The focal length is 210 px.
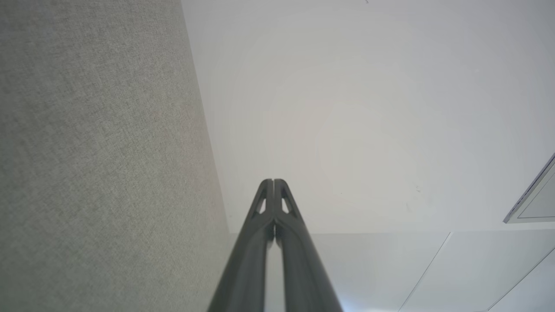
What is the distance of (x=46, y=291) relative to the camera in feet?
0.391

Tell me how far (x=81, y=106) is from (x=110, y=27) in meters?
0.077

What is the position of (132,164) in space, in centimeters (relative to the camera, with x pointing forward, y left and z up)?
(19.1, 13.2, -1.4)

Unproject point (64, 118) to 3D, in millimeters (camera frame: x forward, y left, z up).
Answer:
(132, 137, 20)

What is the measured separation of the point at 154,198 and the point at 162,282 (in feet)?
0.336

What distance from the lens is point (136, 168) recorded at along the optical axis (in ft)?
0.645

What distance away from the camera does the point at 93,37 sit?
15.4cm

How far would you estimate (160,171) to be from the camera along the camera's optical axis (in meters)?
0.236

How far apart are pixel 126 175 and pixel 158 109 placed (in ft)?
0.280

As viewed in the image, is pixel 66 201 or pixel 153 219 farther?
pixel 153 219

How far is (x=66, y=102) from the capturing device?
134mm

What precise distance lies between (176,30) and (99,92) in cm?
18.0

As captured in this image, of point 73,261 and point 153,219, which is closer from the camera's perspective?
point 73,261

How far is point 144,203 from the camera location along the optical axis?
20.6 centimetres

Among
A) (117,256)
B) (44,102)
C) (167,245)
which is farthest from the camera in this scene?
(167,245)

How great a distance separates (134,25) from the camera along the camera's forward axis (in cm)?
20.1

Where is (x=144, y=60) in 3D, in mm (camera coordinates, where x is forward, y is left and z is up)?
(216, 137, 92)

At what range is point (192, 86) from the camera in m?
0.340

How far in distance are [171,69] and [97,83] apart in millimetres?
125

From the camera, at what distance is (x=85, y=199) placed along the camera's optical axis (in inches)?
5.72

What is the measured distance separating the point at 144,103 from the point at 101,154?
0.073m

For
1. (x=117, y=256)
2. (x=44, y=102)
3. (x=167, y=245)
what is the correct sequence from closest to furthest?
1. (x=44, y=102)
2. (x=117, y=256)
3. (x=167, y=245)
